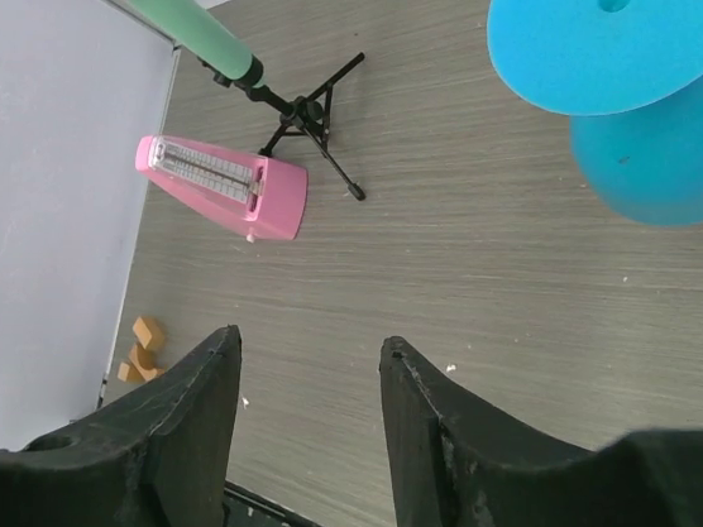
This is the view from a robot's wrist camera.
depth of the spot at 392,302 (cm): 58.5
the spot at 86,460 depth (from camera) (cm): 5.4
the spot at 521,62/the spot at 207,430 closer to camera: spot at 207,430
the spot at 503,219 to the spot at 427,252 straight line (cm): 8.4
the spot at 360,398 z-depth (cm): 58.1
